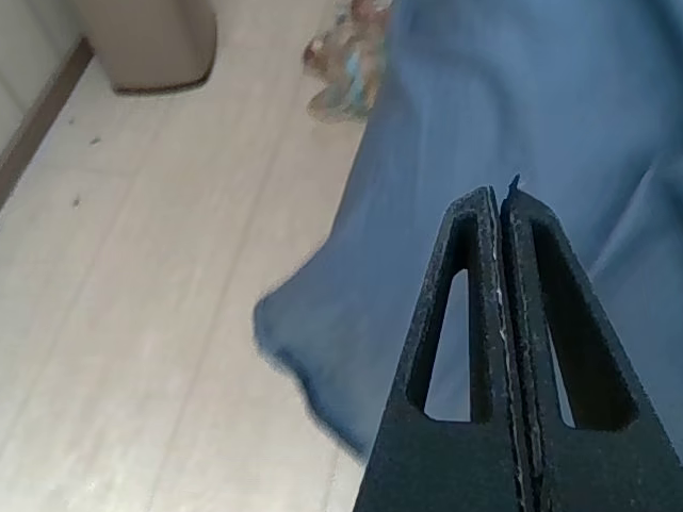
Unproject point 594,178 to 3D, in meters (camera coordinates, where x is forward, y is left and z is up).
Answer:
(0.305, -0.116, 0.036)

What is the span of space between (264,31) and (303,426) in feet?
2.80

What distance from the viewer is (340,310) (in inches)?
14.97

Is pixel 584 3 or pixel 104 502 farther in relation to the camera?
pixel 104 502

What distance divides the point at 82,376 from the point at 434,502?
1065 mm

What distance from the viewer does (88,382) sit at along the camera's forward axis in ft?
3.45

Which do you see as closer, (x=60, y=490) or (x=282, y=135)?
(x=60, y=490)

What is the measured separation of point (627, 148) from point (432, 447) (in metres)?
0.27

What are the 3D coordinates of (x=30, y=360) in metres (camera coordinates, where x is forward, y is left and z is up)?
(1.088, 0.450, -0.153)

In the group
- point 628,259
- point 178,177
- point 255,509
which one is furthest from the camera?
point 178,177

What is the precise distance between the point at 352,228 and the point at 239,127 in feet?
3.21

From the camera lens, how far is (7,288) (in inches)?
46.00

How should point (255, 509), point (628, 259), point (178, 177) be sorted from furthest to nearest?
point (178, 177) > point (255, 509) > point (628, 259)

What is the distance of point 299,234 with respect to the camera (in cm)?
114.2

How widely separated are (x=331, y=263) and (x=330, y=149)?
879 millimetres

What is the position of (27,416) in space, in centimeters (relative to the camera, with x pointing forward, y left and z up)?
(103.6, 43.2, -22.4)

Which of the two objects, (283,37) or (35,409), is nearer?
(35,409)

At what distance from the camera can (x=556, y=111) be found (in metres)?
0.32

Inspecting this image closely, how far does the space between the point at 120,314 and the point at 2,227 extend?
0.31 metres

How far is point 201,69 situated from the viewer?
1.32 metres

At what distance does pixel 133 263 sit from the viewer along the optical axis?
1.16m

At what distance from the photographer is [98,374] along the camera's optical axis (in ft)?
3.47

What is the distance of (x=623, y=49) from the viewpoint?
1.071ft
